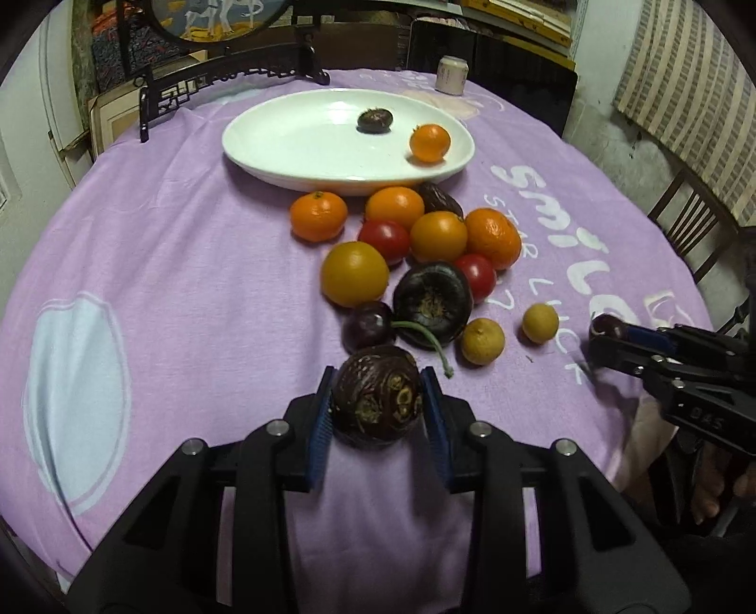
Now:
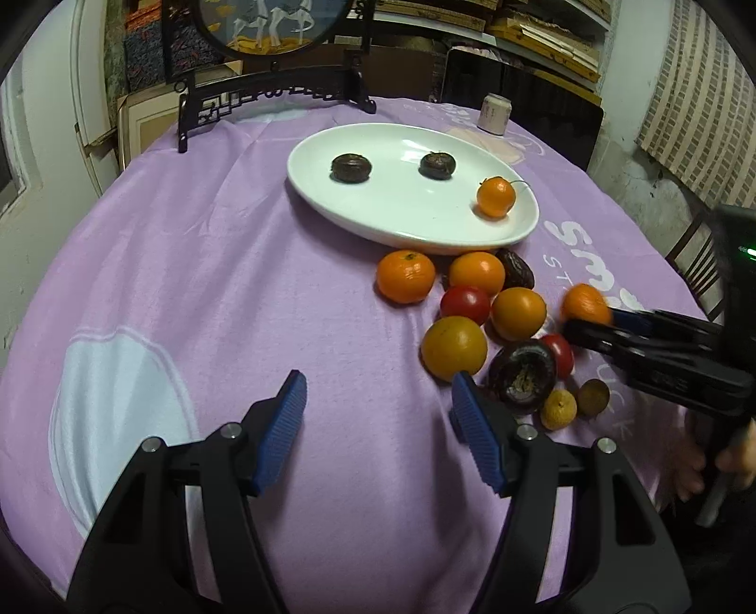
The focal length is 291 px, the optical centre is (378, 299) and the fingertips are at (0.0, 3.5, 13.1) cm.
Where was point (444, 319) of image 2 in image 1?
[340, 245]
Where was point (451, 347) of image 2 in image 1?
[341, 268]
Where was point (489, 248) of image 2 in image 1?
[406, 182]
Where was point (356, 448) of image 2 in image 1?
[256, 380]
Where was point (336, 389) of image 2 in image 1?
[241, 323]
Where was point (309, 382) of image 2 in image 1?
[219, 319]
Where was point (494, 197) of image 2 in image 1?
[426, 142]
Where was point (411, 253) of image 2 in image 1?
[321, 193]
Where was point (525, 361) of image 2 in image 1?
[427, 282]
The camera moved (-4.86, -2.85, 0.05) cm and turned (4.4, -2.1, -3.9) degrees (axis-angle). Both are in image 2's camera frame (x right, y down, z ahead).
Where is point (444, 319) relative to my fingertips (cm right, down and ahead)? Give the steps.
In image 1: (340, 245)
Lens distortion: small
Without the rotation = (340, 245) rotated by (-4.4, 2.1, 3.9) degrees = (354, 266)
Parallax in x = 354 − 444 = -90 px
Pixels from centre = 354 − 378 = -24 px
Depth = (focal length × move right − pixels from centre × move ahead) / parallax = (291 × (-4.86) − (-24) × 0.05) / (-90) = (-1414.26 − (-1.2)) / (-90) = -1413.06 / (-90) = 15.7 cm
Right of the camera = (x − centre x) × depth / focal length = (444 − 378) × 15.7 / 291 = 3.6 cm
Down from the camera = (y − centre y) × depth / focal length = (319 − 299) × 15.7 / 291 = 1.1 cm
Offset = (right, down, depth) − fingertips = (3.6, 1.1, 15.7) − (0.0, 3.5, 13.1) = (3.6, -2.4, 2.6) cm
Between the fingers? no
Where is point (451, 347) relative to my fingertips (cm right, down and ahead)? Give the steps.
In image 1: (341, 268)
Lens distortion: small
Without the rotation = (341, 268) rotated by (-4.4, 2.1, 3.9) degrees = (353, 288)
Parallax in x = 353 − 451 = -98 px
Pixels from centre = 353 − 378 = -25 px
Depth = (focal length × move right − pixels from centre × move ahead) / parallax = (291 × (-4.86) − (-25) × 0.05) / (-98) = (-1414.26 − (-1.25)) / (-98) = -1413.01 / (-98) = 14.4 cm
Right of the camera ≈ 3.8 cm
Down from the camera ≈ 2.4 cm
Offset = (right, down, depth) − fingertips = (3.8, 2.4, 14.4) − (0.0, 3.5, 13.1) = (3.8, -1.1, 1.3) cm
Between the fingers? no
